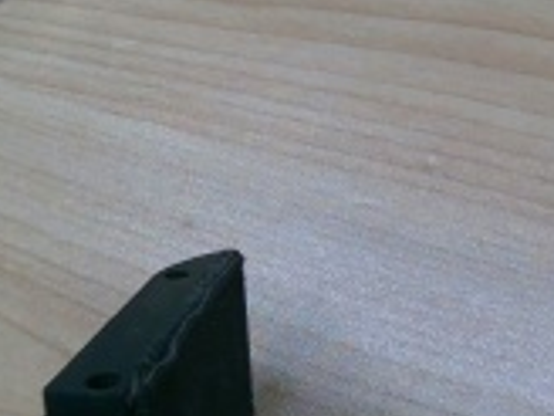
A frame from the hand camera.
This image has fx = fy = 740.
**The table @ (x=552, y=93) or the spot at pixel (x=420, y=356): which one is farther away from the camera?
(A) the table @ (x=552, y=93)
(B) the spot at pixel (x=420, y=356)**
(A)

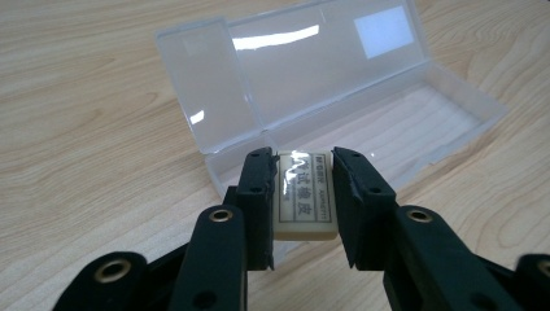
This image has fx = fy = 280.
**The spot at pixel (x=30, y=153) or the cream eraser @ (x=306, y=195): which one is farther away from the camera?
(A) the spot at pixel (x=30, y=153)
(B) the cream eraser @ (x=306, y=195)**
(A)

